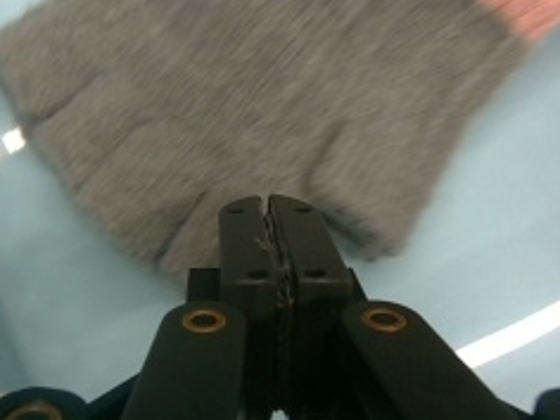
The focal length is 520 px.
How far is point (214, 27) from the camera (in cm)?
14.3
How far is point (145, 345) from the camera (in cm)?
14.4
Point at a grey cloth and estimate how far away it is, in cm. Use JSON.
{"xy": [210, 84], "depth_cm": 14.2}
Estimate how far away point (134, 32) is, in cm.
14.4
